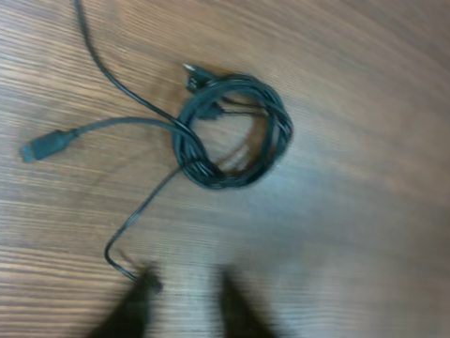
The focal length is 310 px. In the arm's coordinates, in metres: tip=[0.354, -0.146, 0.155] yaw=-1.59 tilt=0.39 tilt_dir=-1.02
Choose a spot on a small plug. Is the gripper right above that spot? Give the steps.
Small plug: at (51, 144)
Going straight down, the gripper lands at: (122, 162)
Gap right in the image ≈ -0.050 m
Gap up in the image ≈ 0.021 m
Image right, in the arm's axes = (cos(yaw), sin(yaw)) = (cos(-1.59), sin(-1.59)) = (-0.019, -1.000)
Image up, in the arm's axes = (-sin(yaw), cos(yaw)) = (1.000, -0.019)
Move = gap right * image right + gap up * image up = -0.050 * (-0.019, -1.000) + 0.021 * (1.000, -0.019) = (0.022, 0.050) m
New position = tip + move = (0.354, -0.146) + (0.022, 0.050) = (0.376, -0.096) m
Distance to move = sqrt(0.022^2 + 0.050^2) = 0.055 m
Lined up (within 0.02 m)? 0.055 >= 0.02, so no
